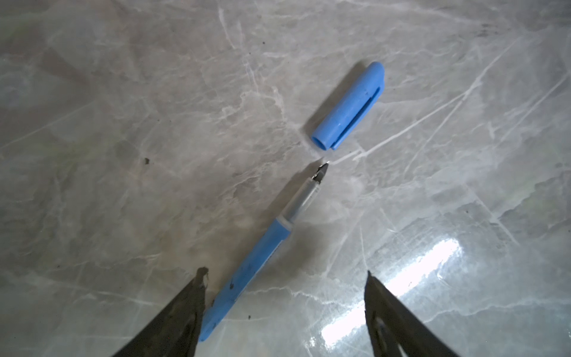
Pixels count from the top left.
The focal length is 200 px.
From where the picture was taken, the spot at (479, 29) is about 13 cm away.
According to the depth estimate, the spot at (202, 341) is 12 cm from the camera.
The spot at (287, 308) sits 12 cm from the camera.
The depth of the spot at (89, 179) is 12 cm.
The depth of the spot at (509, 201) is 13 cm.
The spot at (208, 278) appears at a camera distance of 12 cm.
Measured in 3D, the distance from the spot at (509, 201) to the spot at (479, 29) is 11 cm.
